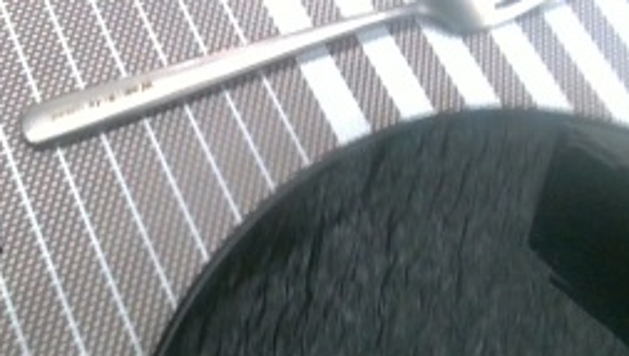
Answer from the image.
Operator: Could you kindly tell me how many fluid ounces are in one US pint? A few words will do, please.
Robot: 16 US fluid ounces
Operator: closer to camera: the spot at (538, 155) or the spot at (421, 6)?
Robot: That's the spot at (538, 155).
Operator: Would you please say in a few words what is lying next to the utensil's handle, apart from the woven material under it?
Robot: A round, dark, textured plate
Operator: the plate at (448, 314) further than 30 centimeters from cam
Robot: no
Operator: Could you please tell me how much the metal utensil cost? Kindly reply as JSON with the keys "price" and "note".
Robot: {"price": null, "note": "The photo can't show what the utensil cost, so I can't tell."}
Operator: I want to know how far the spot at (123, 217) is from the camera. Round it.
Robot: It's roughly 14 centimeters from the lens.
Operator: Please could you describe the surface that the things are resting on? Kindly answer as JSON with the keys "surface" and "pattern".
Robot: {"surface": "woven mat or cloth", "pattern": "greyish-brown with white stripes, some thin and some wide"}
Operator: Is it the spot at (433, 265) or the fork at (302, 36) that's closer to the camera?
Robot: The closer one is the spot at (433, 265).
